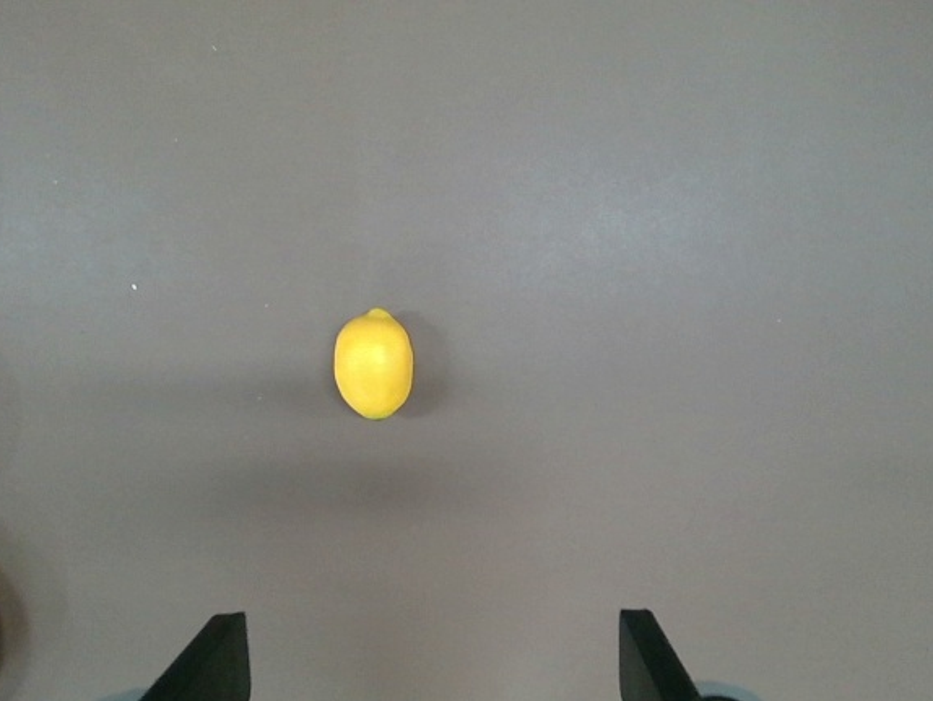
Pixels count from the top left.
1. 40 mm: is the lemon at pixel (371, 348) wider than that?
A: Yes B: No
A
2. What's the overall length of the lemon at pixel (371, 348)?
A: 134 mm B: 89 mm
B
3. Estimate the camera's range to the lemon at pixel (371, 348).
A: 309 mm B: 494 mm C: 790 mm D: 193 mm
B
